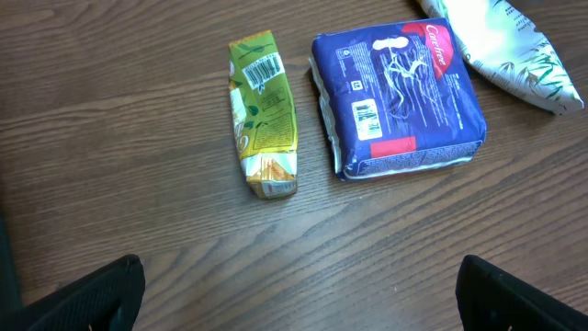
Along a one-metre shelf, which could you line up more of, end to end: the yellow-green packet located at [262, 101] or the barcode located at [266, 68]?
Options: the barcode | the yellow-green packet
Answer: the barcode
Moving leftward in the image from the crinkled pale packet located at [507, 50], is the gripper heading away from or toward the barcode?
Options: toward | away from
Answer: toward
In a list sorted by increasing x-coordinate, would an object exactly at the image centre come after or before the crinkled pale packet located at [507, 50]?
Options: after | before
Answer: before
